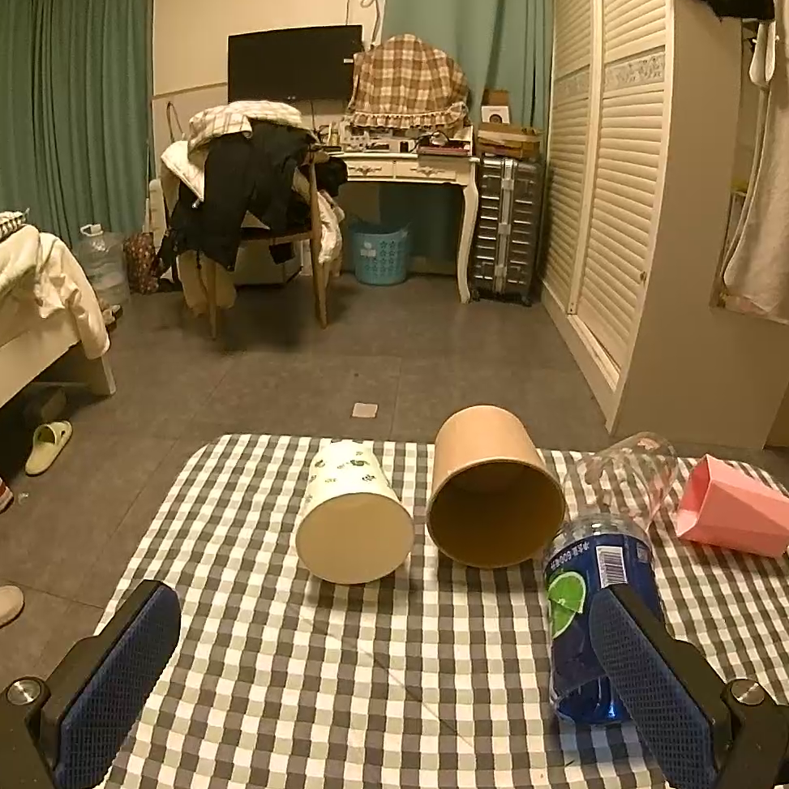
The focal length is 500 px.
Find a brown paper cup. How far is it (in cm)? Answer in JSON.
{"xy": [492, 498], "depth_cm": 36.8}
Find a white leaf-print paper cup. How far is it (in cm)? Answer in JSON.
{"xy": [353, 511], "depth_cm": 28.8}
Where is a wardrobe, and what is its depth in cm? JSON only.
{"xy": [628, 197], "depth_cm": 132.0}
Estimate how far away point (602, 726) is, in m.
0.224
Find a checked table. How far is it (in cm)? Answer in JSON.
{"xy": [370, 714], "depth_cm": 23.7}
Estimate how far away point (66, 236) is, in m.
2.823
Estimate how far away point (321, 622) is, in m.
0.289
